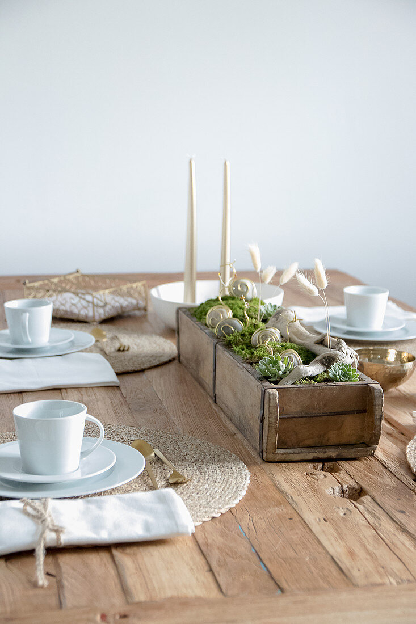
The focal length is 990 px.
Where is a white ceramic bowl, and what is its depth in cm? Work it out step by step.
Position in the image: (204, 292)
Endpoints: (152, 302), (282, 291)
Apparent span = sqrt((282 - 152)^2 + (302 - 291)^2) = 130 px
Real span ≈ 25.5 cm
Depth = focal length * real span / apparent span = 990 * 25.5 / 130 = 194.2 cm
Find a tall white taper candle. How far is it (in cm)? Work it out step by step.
Position in the image: (190, 243)
Endpoints: (188, 303), (192, 157)
Apparent span = sqrt((192 - 188)^2 + (303 - 157)^2) = 146 px
Real span ≈ 27.2 cm
Depth = focal length * real span / apparent span = 990 * 27.2 / 146 = 184.4 cm
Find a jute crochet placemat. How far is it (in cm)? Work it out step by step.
Position in the image: (135, 344)
Endpoints: (53, 325), (173, 359)
Apparent span = sqrt((173 - 53)^2 + (359 - 325)^2) = 125 px
Real span ≈ 22.7 cm
Depth = focal length * real span / apparent span = 990 * 22.7 / 125 = 179.8 cm
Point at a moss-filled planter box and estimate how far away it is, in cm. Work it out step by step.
Position in the image: (286, 405)
Endpoints: (179, 354), (376, 446)
Apparent span = sqrt((376 - 179)^2 + (446 - 354)^2) = 217 px
Real span ≈ 30.0 cm
Depth = focal length * real span / apparent span = 990 * 30.0 / 217 = 136.9 cm
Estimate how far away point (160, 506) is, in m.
1.208
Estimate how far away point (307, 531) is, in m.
1.206
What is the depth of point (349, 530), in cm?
121.1
